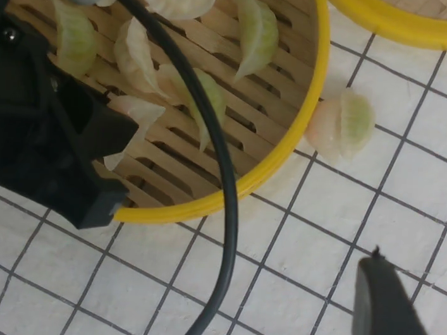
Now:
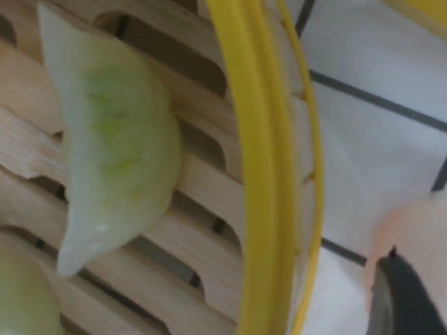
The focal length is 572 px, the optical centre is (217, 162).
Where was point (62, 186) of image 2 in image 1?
[227, 56]
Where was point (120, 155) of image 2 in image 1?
[263, 35]
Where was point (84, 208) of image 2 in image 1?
[249, 52]
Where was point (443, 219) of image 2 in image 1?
[357, 84]
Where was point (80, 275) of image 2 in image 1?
[227, 91]
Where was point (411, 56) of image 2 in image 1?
[347, 29]
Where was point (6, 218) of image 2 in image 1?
[200, 67]
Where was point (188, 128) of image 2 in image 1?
[276, 37]
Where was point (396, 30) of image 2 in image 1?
[343, 20]
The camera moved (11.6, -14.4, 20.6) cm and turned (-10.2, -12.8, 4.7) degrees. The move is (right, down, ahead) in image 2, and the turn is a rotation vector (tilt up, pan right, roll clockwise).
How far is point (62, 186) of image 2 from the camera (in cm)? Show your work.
Same point in image 1: (227, 56)
Lens distortion: small
Without the rotation = (227, 56) rotated by (10.2, 12.8, -4.7) degrees = (348, -65)
Disparity in x = 348 - 62 = 286 px
Pixels from centre = 348 - 217 = 131 px
Depth = (focal length × move right - pixels from centre × move ahead) / disparity = (572 × 11.6 - 131 × 20.6) / 286 = (6635.2 - 2698.6) / 286 = 3936.6 / 286 = 13.8 cm
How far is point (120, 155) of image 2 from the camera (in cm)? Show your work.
Same point in image 1: (263, 35)
Lens distortion: small
Without the rotation = (263, 35) rotated by (10.2, 12.8, -4.7) degrees = (387, -96)
Disparity in x = 387 - 120 = 267 px
Pixels from centre = 387 - 217 = 170 px
Depth = (focal length × move right - pixels from centre × move ahead) / disparity = (572 × 11.6 - 170 × 20.6) / 267 = (6635.2 - 3502) / 267 = 3133.2 / 267 = 11.7 cm
